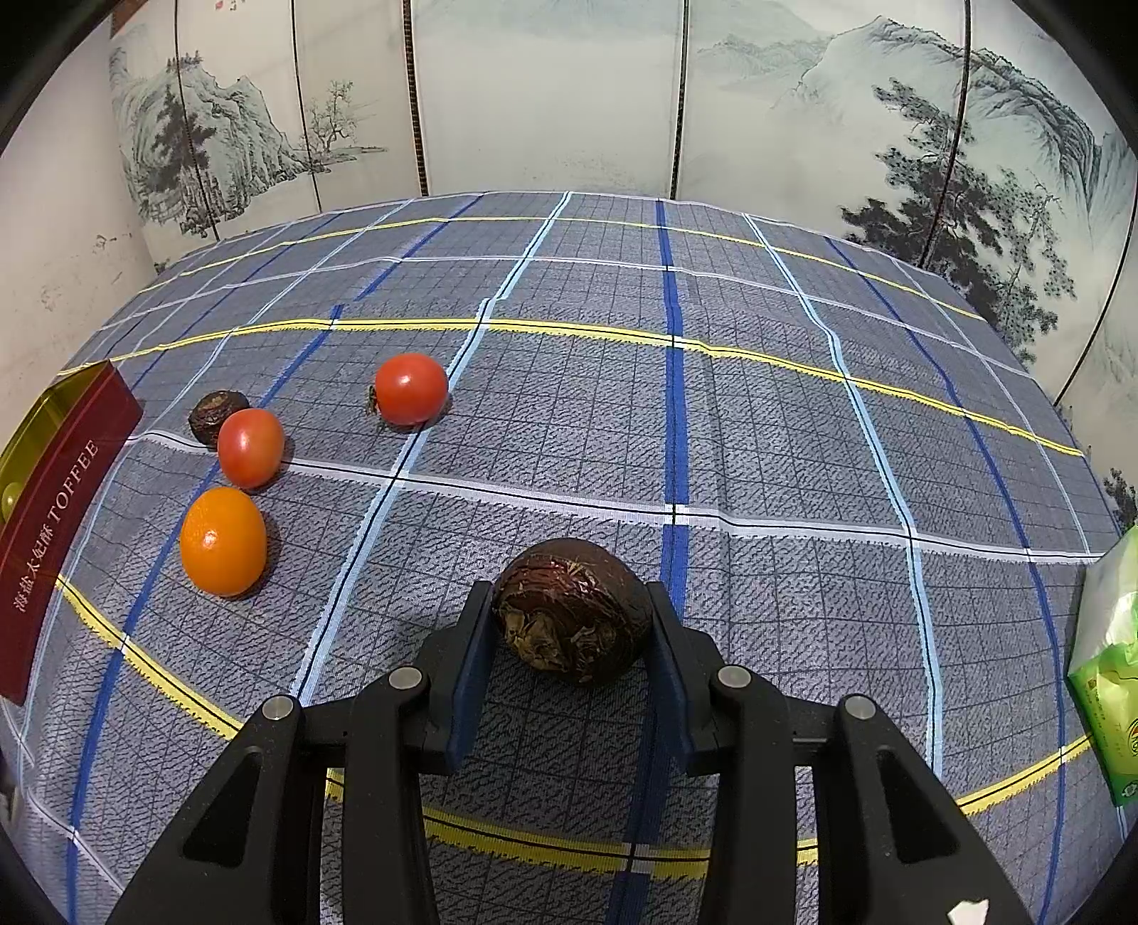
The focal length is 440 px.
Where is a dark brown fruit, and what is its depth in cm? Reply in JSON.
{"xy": [570, 608], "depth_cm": 9.1}
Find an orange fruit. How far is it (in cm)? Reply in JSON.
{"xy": [222, 541], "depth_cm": 10.8}
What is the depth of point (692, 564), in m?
0.134
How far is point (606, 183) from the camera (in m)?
0.675
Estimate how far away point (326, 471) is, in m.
0.161
